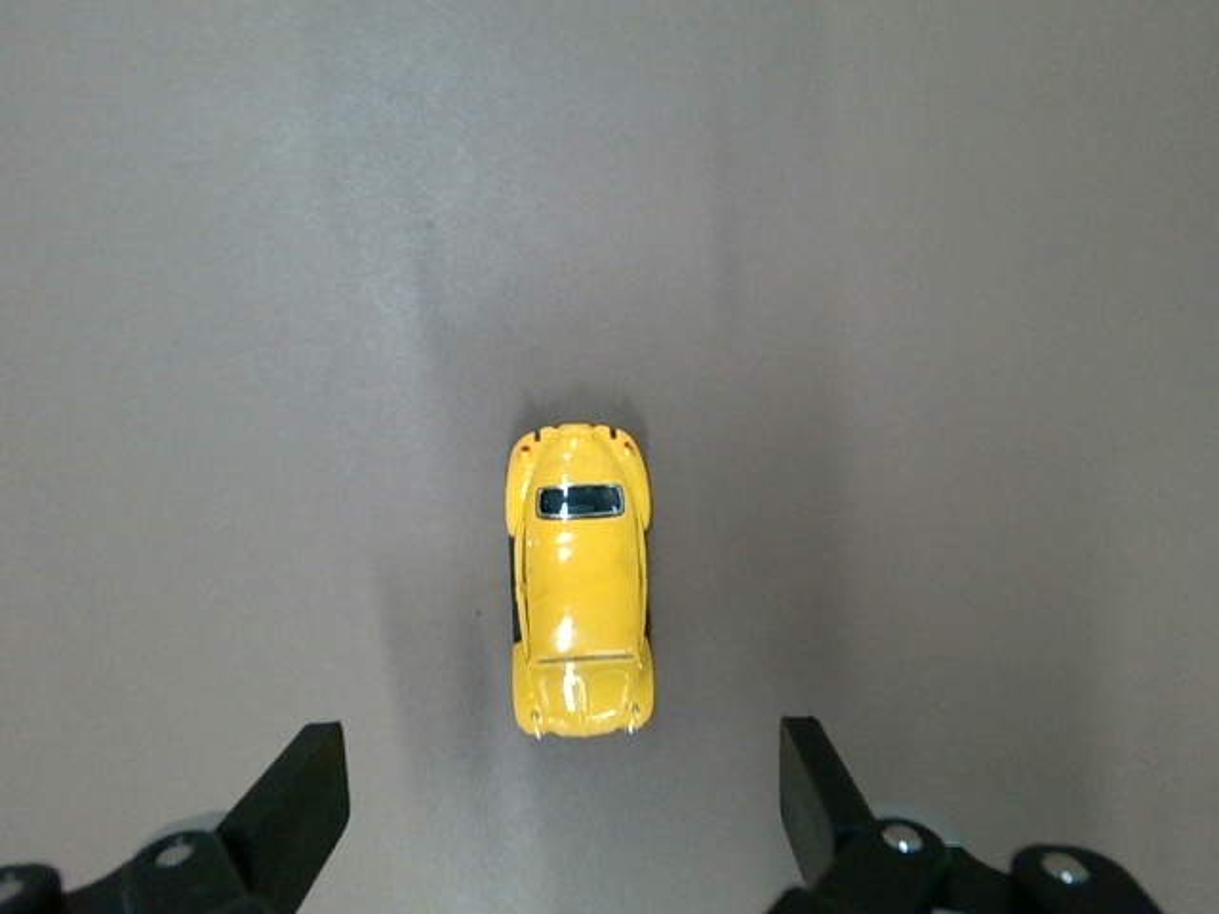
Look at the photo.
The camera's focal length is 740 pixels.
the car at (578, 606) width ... 0.041 m
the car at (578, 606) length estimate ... 0.098 m
